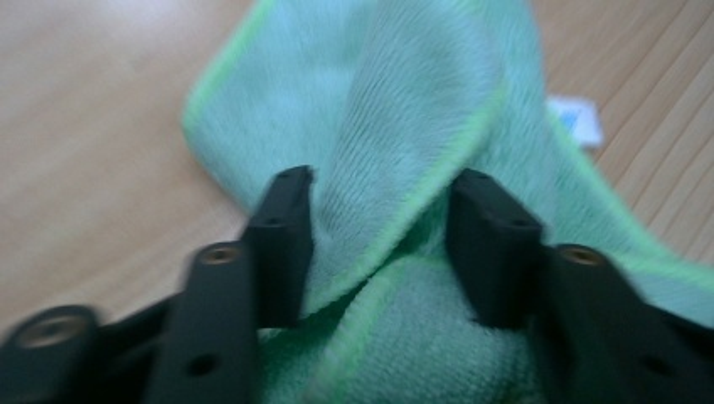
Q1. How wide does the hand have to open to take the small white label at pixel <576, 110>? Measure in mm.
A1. About 25 millimetres.

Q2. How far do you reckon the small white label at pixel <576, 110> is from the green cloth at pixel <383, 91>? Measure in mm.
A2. About 93 millimetres.

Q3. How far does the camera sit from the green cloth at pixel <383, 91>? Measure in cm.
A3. About 11.0 centimetres.

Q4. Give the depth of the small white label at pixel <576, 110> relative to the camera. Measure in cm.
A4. About 15.1 centimetres.

